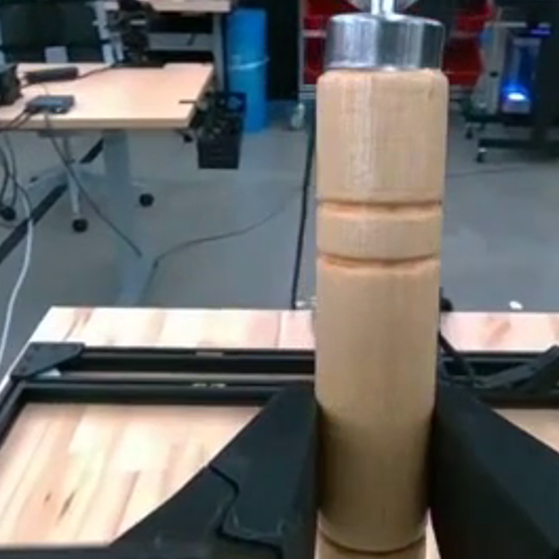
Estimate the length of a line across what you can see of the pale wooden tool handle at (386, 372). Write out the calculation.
Actual size ≈ 1.6 cm
Edge pixels: (317, 372), (433, 372)
Size in the image = 433 − 317 = 116 px
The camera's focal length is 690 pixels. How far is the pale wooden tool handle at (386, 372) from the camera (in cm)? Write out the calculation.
Depth = focal length × actual size / size in the image = 690 × 1.6 / 116 = 9.5 cm
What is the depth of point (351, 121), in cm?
8.8
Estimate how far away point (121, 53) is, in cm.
271.7
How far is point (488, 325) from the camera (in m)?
0.824
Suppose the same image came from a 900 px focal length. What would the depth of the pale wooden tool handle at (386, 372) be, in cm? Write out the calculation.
Depth = focal length × actual size / size in the image = 900 × 1.6 / 116 = 12.4 cm
